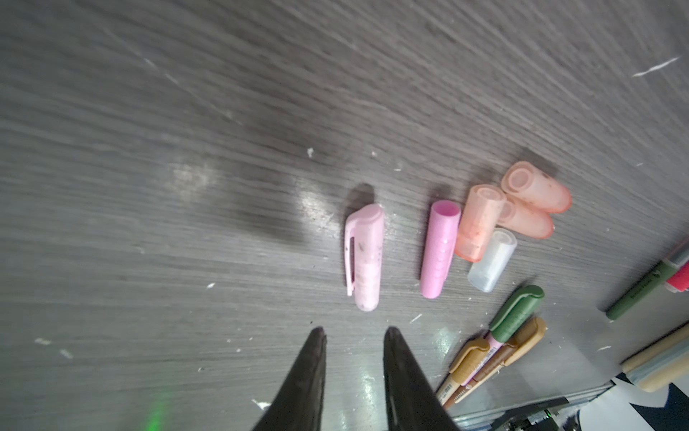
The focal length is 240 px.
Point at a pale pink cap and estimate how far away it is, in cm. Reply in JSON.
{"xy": [365, 257], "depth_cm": 10.8}
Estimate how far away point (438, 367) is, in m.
0.235
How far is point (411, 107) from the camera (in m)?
0.090
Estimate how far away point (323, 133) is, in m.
0.086
